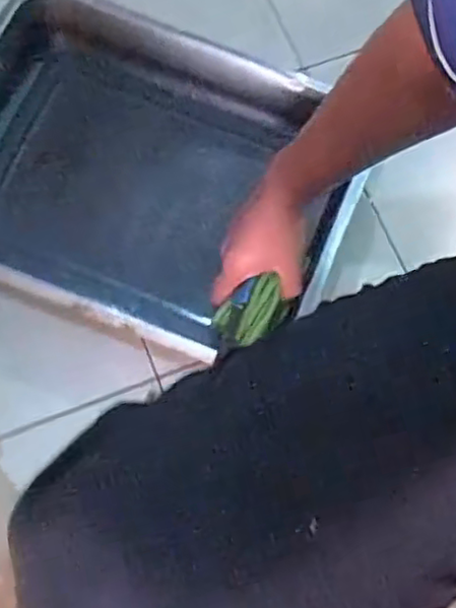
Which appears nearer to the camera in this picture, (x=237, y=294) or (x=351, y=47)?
(x=237, y=294)

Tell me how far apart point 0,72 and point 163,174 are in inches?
8.09

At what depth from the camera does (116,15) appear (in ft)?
2.599

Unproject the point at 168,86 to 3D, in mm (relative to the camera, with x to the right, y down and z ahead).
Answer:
(-71, -257, 821)

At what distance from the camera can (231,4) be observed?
3.217 ft

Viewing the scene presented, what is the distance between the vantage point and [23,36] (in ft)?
2.522

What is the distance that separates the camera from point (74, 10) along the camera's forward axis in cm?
78.0

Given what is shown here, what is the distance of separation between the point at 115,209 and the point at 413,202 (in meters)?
0.351

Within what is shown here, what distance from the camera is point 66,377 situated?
0.714m

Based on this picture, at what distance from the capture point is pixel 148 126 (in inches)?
32.52

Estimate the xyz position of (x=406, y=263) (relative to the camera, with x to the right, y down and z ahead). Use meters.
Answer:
(0.208, -0.047, 0.777)

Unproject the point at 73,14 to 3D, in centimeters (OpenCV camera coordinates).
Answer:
(-17.2, -32.1, 78.1)

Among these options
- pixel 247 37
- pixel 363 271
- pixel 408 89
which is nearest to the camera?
pixel 408 89

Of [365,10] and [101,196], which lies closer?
[101,196]

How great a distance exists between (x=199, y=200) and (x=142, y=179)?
72 millimetres

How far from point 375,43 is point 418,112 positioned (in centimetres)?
5.9

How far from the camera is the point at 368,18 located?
1008 mm

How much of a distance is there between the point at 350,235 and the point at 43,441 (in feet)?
1.309

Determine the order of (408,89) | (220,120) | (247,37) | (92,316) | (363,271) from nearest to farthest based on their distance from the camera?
(408,89) → (92,316) → (363,271) → (220,120) → (247,37)

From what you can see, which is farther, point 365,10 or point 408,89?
point 365,10

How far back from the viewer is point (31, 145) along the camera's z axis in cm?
80.4

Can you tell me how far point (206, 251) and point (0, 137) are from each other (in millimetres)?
265

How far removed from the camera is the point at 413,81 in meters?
0.491
